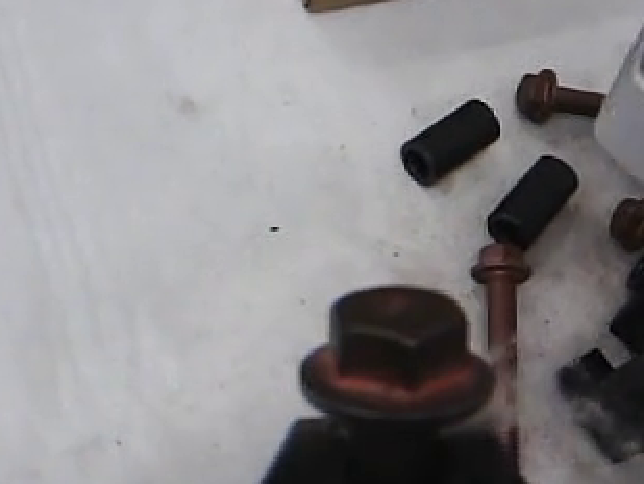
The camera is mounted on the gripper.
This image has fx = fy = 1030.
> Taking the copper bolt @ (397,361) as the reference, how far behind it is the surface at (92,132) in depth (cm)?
Around 24.3cm.
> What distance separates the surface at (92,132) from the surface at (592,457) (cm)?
Around 19.7cm.
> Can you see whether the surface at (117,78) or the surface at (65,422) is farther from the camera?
The surface at (117,78).
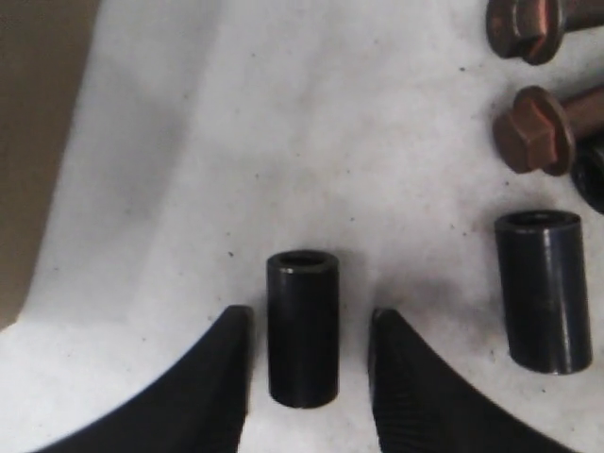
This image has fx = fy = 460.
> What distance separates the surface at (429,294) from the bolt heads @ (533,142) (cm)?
Around 4.5cm.
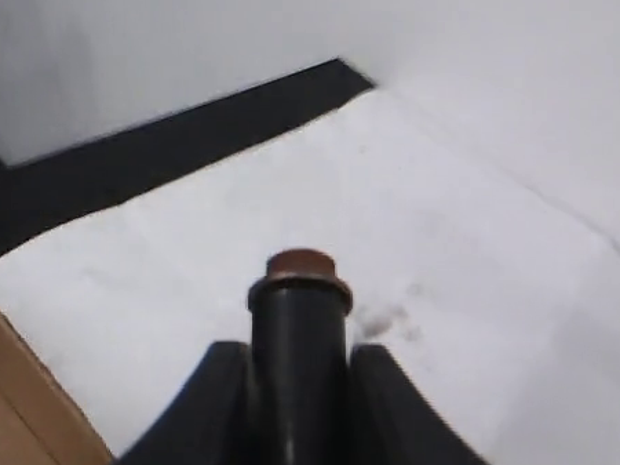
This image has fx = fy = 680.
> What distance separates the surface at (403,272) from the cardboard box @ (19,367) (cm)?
Around 30.7cm.
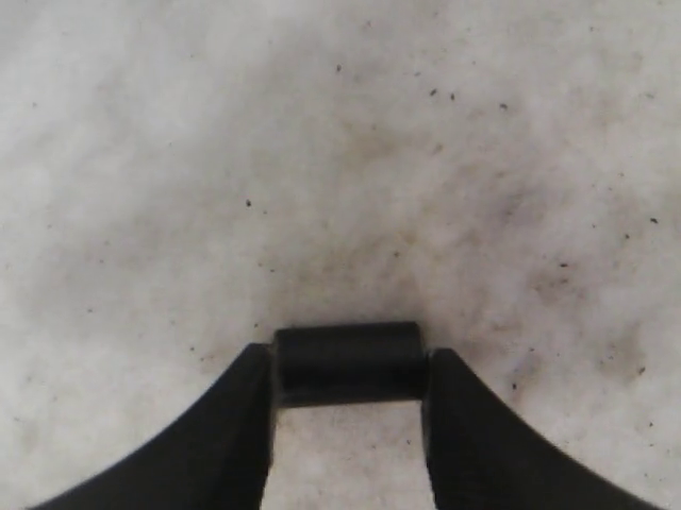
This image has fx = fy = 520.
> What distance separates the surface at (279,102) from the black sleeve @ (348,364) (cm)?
Around 6.0cm.
